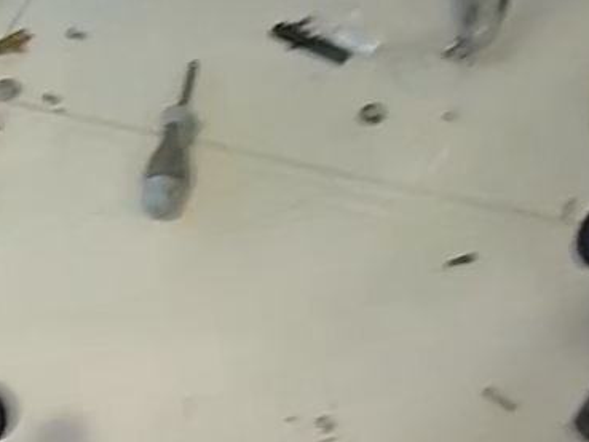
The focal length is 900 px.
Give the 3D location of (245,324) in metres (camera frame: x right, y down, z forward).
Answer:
(-0.039, 0.080, 0.691)

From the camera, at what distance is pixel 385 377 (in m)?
0.674

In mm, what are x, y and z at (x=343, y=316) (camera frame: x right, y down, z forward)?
(37, 74, 701)

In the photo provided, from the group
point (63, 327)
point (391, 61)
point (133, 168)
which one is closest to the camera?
point (63, 327)

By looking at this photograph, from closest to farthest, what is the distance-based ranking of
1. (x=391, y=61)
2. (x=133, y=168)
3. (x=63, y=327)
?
(x=63, y=327), (x=133, y=168), (x=391, y=61)

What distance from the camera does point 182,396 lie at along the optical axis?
0.658 metres

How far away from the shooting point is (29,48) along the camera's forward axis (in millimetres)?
853

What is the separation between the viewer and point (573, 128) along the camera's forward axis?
0.863 m

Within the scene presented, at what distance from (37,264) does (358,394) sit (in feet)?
0.894

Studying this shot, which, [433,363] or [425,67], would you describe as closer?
[433,363]

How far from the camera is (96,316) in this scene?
27.00 inches

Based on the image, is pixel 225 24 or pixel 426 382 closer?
pixel 426 382

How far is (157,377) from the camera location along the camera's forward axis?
2.181 ft

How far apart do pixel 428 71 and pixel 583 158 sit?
0.158 m

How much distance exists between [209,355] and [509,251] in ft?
0.846

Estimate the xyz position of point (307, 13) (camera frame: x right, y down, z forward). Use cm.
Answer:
(1.1, -20.5, 90.0)

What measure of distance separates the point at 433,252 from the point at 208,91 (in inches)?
10.55

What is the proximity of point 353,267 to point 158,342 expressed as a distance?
166mm

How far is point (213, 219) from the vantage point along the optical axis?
2.404 ft

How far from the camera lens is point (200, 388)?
0.662 meters

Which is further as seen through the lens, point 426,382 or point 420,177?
point 420,177

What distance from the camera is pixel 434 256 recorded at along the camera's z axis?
0.736 metres

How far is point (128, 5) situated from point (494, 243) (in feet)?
1.415
